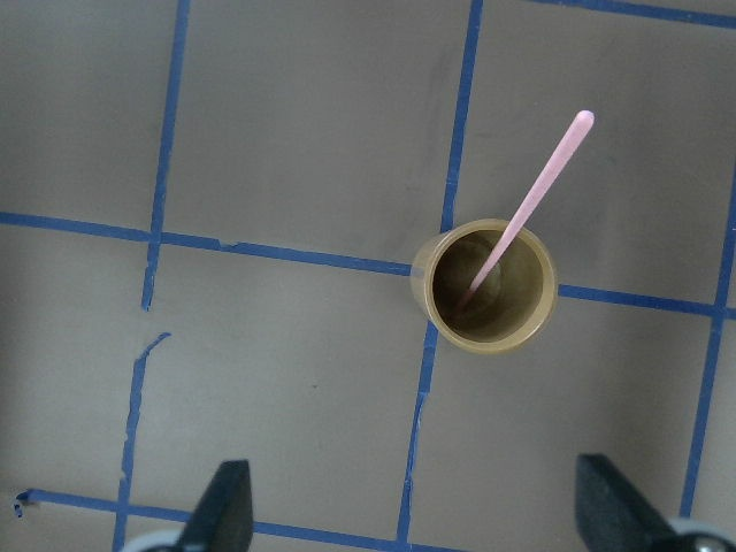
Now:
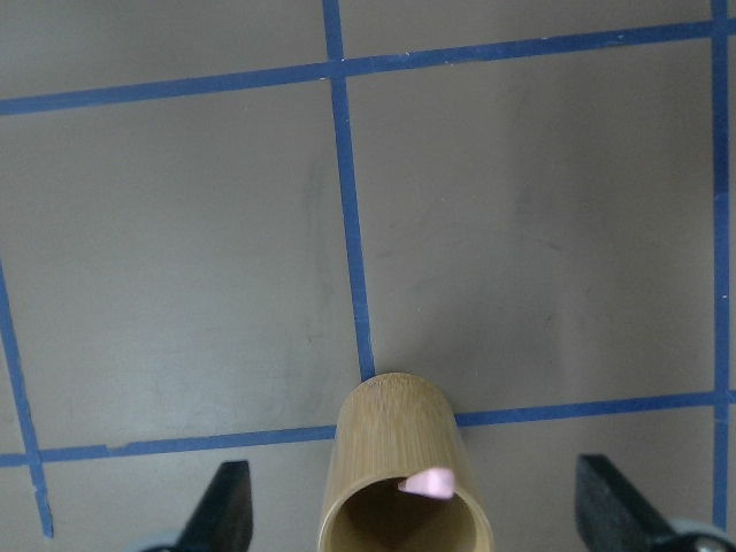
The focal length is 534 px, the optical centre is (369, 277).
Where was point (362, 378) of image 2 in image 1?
[441, 230]
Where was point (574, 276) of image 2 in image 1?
[622, 185]
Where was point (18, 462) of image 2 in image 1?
[141, 238]
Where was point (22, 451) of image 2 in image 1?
[148, 229]
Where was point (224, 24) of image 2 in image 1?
out of view
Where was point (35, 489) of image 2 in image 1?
[147, 264]
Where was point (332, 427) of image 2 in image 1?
[407, 265]
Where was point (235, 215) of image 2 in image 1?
[376, 79]
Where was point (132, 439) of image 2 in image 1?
[242, 240]
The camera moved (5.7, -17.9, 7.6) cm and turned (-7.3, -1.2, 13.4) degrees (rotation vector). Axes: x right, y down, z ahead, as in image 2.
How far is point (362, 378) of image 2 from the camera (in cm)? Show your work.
Match in image 1: (441, 230)
Lens distortion: small
Without the rotation = (441, 230) rotated by (7.3, 1.2, -13.4) degrees = (433, 143)
Parallax in y = 143 - 378 = -235 px
Pixels from centre = 143 - 277 = -134 px
Depth = (focal length × move down - pixels from centre × move ahead) / parallax = (534 × (-17.9) - (-134) × 7.6) / (-235) = (-9558.6 - (-1018.4)) / (-235) = -8540.2 / (-235) = 36.3 cm
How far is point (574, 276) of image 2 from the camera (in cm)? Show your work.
Match in image 1: (622, 185)
Lens distortion: small
Without the rotation = (622, 185) rotated by (7.3, 1.2, -13.4) degrees = (608, 51)
Parallax in y = 51 - 276 = -225 px
Pixels from centre = 51 - 277 = -226 px
Depth = (focal length × move down - pixels from centre × move ahead) / parallax = (534 × (-17.9) - (-226) × 7.6) / (-225) = (-9558.6 - (-1717.6)) / (-225) = -7841 / (-225) = 34.8 cm
